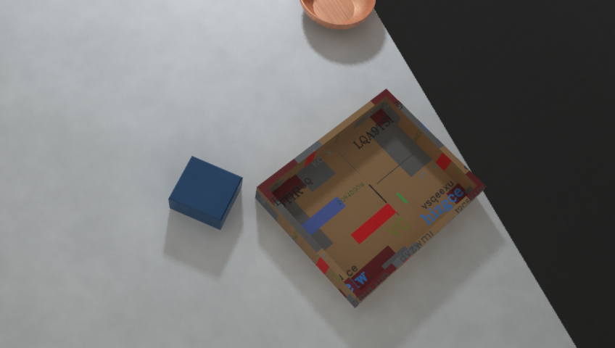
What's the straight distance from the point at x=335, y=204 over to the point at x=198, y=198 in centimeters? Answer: ~15.4 centimeters
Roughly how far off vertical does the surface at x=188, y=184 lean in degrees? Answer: ~90 degrees
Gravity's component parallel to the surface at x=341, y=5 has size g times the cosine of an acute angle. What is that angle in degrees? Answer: ~90 degrees
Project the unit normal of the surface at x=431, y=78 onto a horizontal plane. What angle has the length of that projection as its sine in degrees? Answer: ~90 degrees
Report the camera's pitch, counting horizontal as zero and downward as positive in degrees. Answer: ~64 degrees
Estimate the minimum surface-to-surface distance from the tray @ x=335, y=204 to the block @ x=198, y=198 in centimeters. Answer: ~1.8 centimeters
